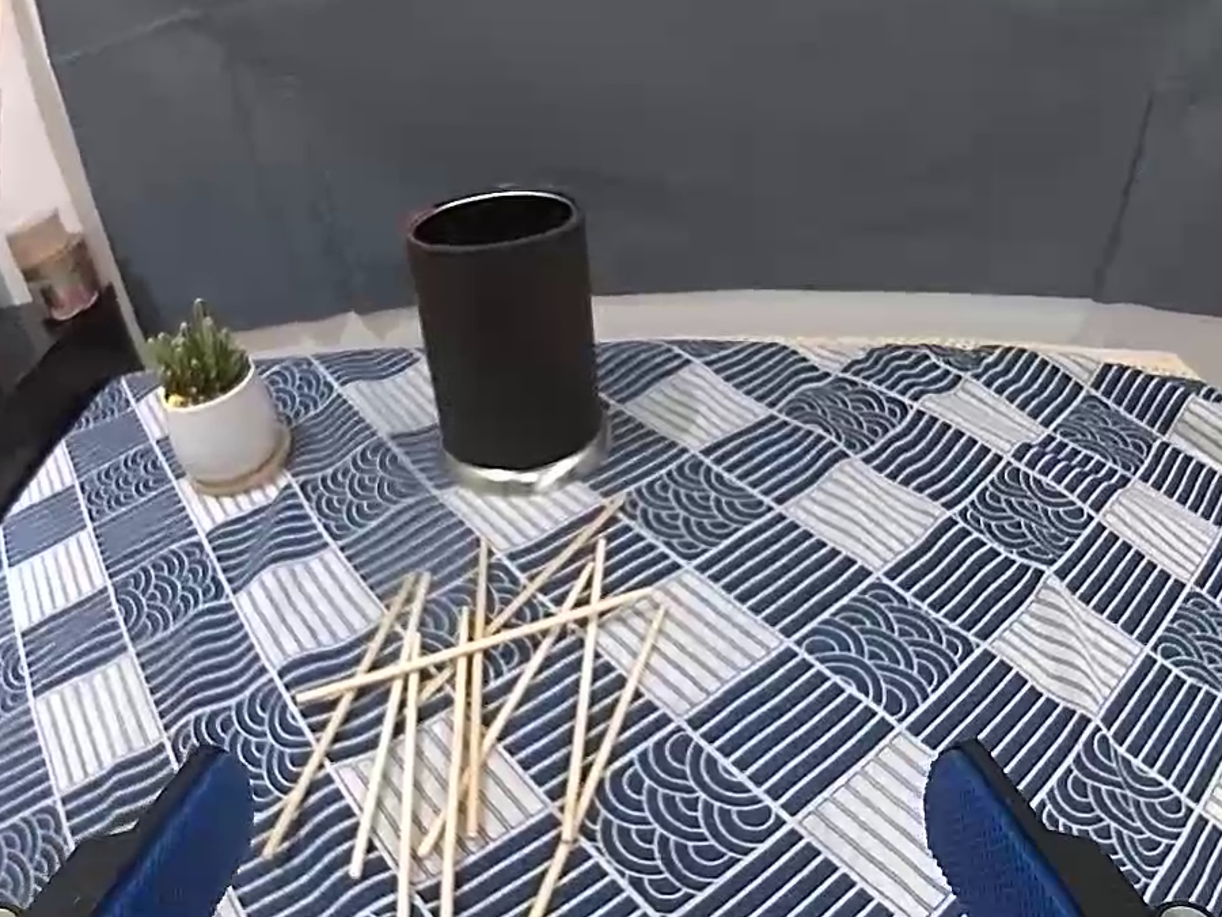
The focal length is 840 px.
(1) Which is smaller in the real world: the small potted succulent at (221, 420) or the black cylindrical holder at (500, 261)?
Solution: small potted succulent
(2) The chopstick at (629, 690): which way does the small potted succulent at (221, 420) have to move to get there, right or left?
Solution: right
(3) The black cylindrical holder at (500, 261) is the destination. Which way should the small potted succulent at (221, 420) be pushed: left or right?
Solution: right
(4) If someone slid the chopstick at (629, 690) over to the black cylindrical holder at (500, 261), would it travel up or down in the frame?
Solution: up
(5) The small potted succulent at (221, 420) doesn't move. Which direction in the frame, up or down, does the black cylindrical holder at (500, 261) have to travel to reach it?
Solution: down
